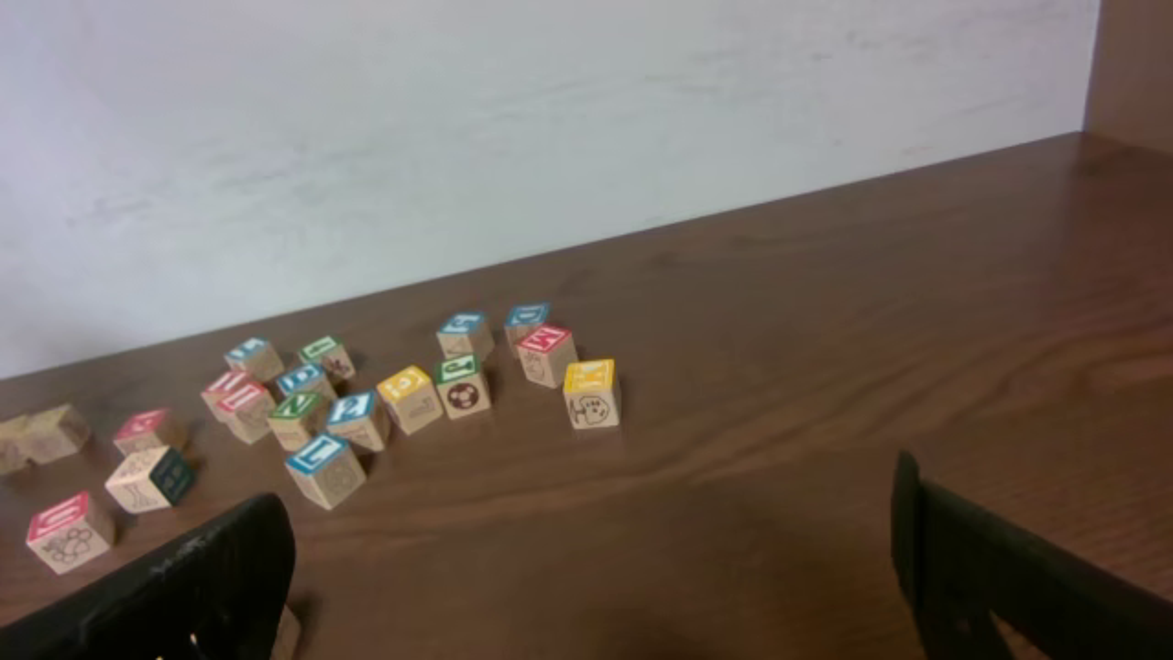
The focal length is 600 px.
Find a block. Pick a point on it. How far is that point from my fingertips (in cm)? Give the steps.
Where the fingertips would meet: pixel (579, 545), depth ≈ 9.5 cm
Block: pixel (70, 528), depth ≈ 35.1 cm
Forward = object depth - fingertip depth = 35.1 - 9.5 = 25.6 cm
Right of the fingertips ≈ -30.4 cm
Down from the fingertips ≈ 8.5 cm
Distance = √(forward² + right² + down²) = √(25.6² + (-30.4)² + 8.5²) = 40.6 cm
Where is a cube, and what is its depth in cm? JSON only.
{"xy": [149, 484], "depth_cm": 37.7}
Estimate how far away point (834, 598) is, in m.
0.248
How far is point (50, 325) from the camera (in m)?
0.614
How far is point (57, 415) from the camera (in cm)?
47.4
